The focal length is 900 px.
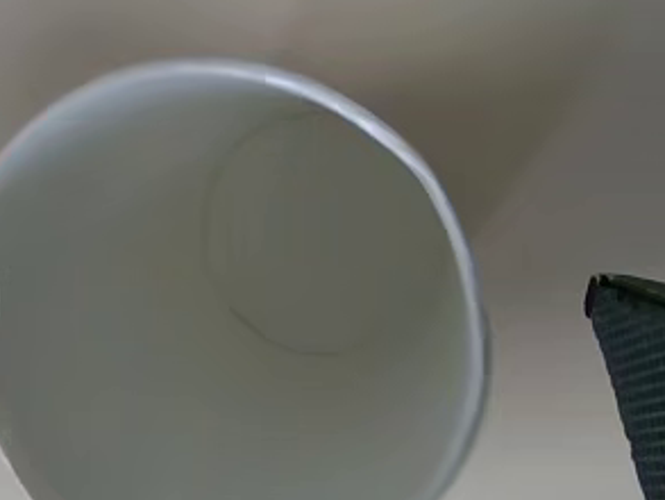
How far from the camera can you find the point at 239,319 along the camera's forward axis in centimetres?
20.4

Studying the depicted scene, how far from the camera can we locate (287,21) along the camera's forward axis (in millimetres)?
202

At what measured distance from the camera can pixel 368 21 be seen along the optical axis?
199 mm

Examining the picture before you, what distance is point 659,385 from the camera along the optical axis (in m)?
0.10

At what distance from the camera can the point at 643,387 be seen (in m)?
0.10

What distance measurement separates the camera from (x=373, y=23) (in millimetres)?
199
